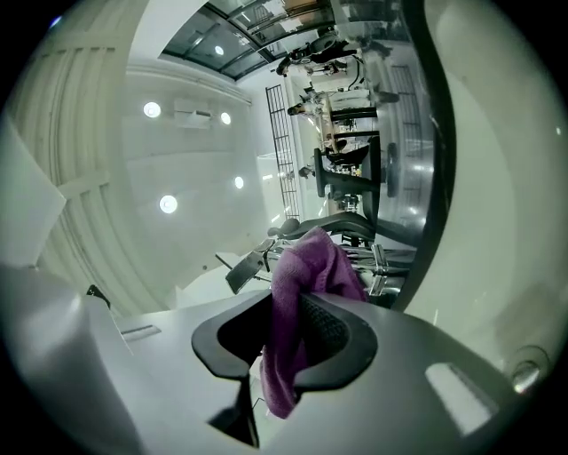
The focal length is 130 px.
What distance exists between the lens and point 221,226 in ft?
16.17

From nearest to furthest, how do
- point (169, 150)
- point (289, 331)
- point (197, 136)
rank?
1. point (289, 331)
2. point (169, 150)
3. point (197, 136)

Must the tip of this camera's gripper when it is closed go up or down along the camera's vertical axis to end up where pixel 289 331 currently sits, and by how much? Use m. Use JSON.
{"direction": "down", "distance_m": 0.032}

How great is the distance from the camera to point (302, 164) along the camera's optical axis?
5302 mm

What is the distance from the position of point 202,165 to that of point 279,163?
10.258 feet

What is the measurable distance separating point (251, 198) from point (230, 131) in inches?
116.90

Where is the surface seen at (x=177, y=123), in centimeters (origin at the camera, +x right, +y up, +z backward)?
(-331.1, 305.1, -280.7)

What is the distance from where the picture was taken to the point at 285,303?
9.4 cm

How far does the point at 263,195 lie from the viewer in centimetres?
634.8

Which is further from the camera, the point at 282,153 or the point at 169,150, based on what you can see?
the point at 282,153

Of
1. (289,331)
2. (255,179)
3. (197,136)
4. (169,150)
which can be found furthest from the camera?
(255,179)

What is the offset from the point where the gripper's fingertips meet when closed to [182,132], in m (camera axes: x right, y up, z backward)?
(-3.249, 2.929, -2.978)

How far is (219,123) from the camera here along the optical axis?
4.07 metres

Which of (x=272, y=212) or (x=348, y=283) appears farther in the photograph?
(x=272, y=212)

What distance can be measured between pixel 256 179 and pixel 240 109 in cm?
321.6

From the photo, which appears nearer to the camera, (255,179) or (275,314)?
(275,314)

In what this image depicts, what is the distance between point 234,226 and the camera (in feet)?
17.76

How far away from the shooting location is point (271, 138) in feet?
17.00

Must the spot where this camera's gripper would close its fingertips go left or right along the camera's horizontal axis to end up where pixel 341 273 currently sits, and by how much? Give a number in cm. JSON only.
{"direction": "right", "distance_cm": 5.4}

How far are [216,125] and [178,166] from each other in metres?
2.11

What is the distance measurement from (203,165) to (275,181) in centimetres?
311.9

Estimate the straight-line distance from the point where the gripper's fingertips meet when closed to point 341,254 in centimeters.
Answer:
6.2

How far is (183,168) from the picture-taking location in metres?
3.46

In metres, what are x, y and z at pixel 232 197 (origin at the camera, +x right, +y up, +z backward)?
(-2.209, 1.096, -5.194)

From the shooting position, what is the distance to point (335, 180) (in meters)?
0.58

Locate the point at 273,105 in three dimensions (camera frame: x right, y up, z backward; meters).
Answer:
(-0.518, 4.933, -4.462)

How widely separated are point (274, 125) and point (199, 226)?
4989 mm
